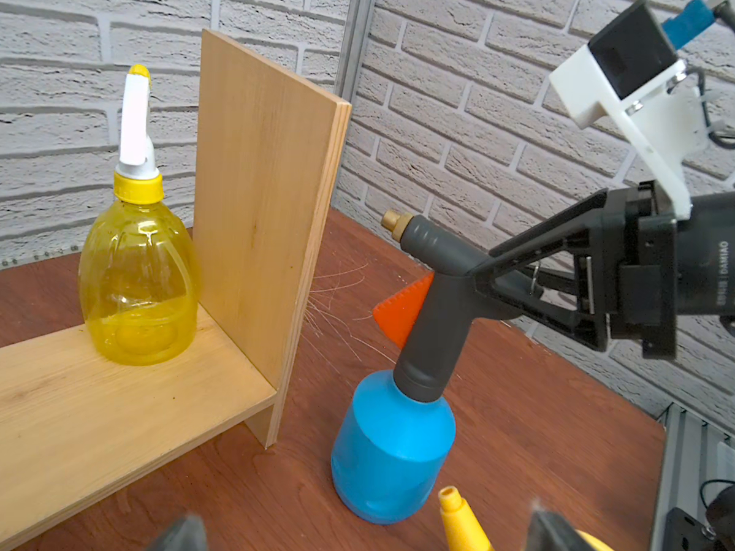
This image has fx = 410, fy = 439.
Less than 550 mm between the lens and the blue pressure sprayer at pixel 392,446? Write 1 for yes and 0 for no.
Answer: 1
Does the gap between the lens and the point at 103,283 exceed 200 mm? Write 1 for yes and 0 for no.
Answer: 1
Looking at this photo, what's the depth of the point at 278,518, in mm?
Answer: 341
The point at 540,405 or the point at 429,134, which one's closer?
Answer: point at 540,405
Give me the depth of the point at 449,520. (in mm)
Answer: 280
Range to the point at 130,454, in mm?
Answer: 279
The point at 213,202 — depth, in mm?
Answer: 357
